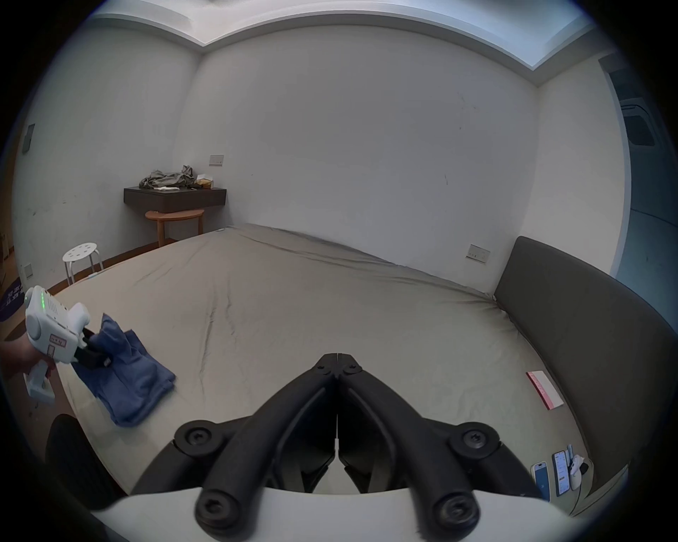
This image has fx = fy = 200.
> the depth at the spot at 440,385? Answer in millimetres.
About 452 mm
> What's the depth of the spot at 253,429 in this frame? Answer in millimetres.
About 47 mm
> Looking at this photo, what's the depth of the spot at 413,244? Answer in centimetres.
About 128.2 cm
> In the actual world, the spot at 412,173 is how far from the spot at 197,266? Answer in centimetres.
About 129.7 cm
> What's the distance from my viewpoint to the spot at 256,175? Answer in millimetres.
About 1348 mm
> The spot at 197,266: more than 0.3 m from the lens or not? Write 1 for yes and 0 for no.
1
